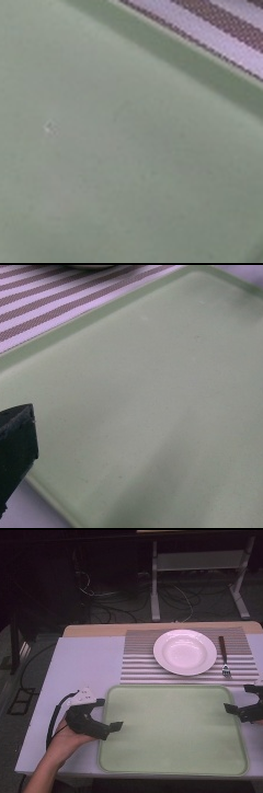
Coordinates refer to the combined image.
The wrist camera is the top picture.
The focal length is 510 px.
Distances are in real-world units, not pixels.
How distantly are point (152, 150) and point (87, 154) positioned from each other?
0.078ft

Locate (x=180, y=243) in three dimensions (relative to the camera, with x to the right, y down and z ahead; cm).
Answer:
(1.5, 3.6, 16.4)

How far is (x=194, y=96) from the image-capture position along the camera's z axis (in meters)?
0.197

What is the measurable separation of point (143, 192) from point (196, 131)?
0.104 ft

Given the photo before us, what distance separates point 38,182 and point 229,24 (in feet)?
0.357

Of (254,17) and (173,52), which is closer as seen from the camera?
(173,52)

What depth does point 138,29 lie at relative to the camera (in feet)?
0.685

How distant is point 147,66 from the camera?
0.678ft

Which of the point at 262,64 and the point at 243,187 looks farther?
the point at 262,64

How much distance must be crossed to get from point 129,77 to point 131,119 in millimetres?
20

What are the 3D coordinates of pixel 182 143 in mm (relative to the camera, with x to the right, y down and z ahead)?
(18, 4, 186)

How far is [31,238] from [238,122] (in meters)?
0.085

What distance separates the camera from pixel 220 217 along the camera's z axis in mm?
169

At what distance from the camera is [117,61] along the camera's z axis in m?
0.209

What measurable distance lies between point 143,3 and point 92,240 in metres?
0.117

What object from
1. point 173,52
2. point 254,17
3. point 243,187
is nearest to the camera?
point 243,187

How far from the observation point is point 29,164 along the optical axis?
183 millimetres

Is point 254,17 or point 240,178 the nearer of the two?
point 240,178

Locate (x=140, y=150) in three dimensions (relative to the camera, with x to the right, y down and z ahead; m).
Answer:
(0.003, 0.007, 0.185)

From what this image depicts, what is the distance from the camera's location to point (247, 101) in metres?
0.189

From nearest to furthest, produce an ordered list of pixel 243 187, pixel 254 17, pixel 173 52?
pixel 243 187
pixel 173 52
pixel 254 17

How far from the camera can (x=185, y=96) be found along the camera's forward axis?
0.197m

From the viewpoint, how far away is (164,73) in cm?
20.4
